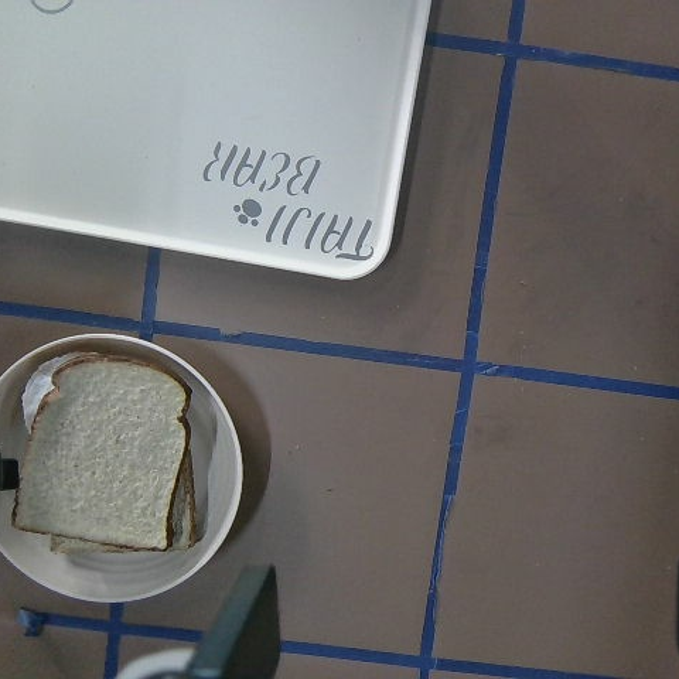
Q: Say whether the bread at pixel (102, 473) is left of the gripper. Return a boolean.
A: true
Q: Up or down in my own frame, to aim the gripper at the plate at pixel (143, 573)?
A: down
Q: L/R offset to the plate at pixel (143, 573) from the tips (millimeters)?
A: left by 225 millimeters
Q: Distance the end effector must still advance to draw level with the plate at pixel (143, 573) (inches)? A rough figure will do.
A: 13 inches
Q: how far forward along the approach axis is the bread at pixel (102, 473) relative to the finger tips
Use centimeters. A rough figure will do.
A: 30 centimeters
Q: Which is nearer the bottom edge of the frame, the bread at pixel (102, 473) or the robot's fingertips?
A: the robot's fingertips
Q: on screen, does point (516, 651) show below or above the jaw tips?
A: below
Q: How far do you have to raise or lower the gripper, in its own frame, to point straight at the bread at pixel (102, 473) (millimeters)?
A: down by 70 millimeters
